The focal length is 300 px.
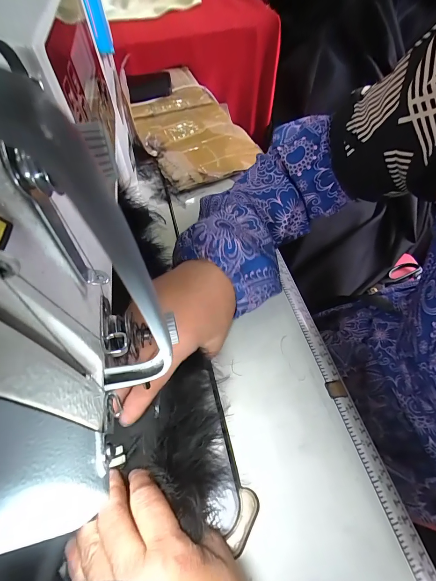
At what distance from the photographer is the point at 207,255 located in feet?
0.78

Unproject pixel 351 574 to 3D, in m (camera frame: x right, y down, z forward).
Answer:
(0.085, 0.180, 0.187)

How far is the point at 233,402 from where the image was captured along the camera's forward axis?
0.25 metres

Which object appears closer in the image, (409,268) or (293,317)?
(293,317)

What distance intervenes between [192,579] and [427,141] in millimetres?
311

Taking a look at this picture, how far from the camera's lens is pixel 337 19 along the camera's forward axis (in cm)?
79.1

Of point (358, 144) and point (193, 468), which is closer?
point (193, 468)

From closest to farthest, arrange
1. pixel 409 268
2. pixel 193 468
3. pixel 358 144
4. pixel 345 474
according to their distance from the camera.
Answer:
1. pixel 193 468
2. pixel 345 474
3. pixel 358 144
4. pixel 409 268

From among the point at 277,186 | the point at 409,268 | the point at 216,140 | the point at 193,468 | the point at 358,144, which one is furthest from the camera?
the point at 409,268

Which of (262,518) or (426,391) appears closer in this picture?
(262,518)

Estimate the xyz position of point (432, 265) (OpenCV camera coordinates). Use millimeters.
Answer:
(193, -23, 266)

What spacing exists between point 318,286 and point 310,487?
1.548 feet

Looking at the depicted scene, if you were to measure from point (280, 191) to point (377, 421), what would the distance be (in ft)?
1.03

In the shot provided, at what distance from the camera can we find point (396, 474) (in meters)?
0.34

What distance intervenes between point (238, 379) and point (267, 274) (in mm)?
94

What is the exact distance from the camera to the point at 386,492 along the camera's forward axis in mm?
218

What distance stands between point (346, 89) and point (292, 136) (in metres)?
0.58

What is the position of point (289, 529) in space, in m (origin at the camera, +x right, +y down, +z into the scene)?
(0.049, 0.162, 0.201)

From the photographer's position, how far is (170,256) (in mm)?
334

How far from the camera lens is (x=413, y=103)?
21.3 centimetres

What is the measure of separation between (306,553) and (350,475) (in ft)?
0.19

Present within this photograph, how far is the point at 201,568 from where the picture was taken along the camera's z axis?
6.12 inches

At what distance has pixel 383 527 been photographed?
20.1 cm
